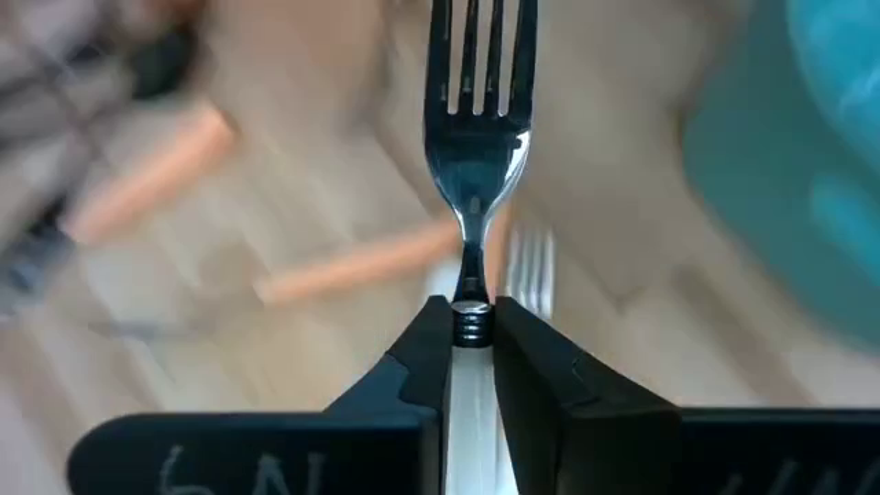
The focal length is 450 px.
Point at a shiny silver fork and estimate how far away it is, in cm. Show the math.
Location: (477, 142)
Endpoints: (431, 168), (520, 174)
Span in the image = sqrt((520 - 431)**2 + (174 - 168)**2) = 89 px
Real span ~ 2.0 cm
Depth = focal length * real span / span in the image = 450 * 2.0 / 89 = 10.1 cm
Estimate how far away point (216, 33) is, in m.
0.257
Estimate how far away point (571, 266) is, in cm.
21.6
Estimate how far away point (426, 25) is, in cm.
23.9
